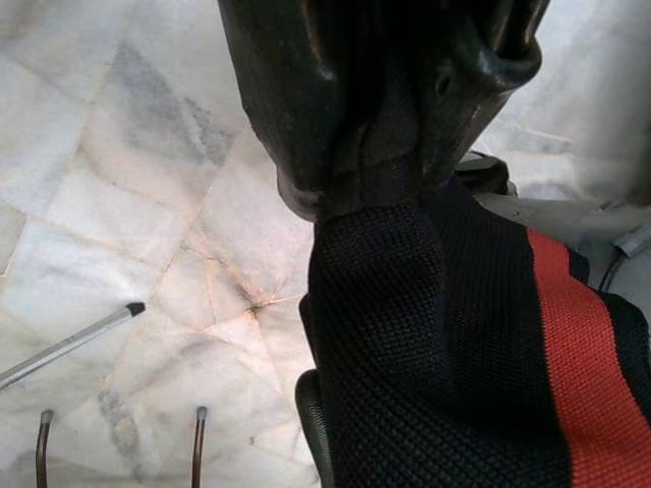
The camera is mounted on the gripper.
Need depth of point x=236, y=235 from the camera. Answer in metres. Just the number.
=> 0.84
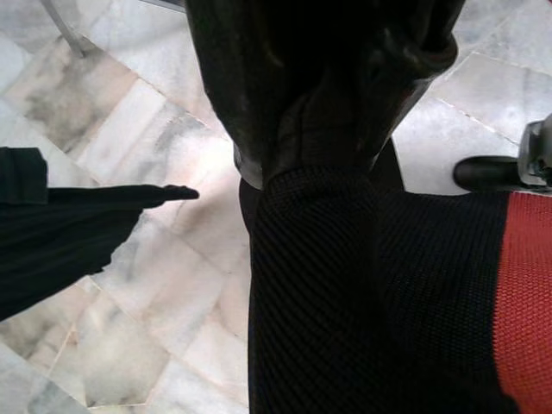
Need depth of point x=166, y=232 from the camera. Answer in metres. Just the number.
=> 0.86
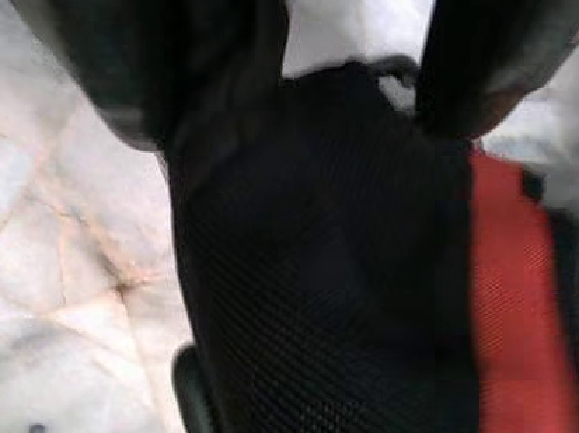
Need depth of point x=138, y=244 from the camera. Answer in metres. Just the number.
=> 0.86
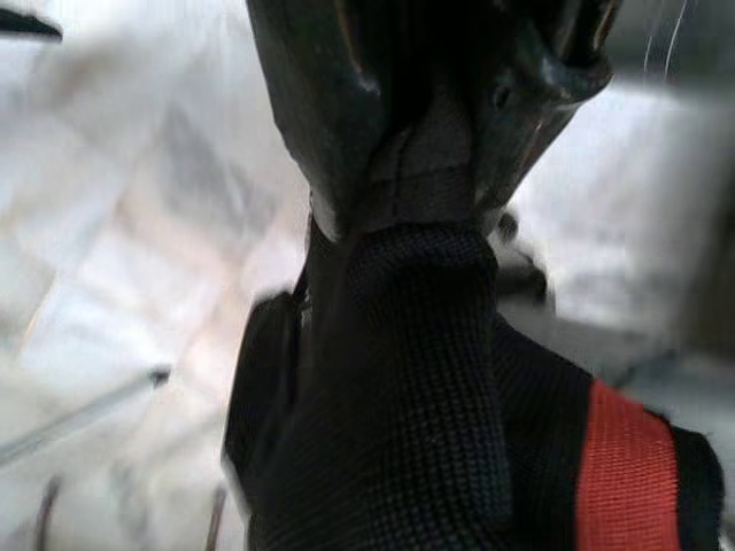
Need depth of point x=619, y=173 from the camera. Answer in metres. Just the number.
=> 0.81
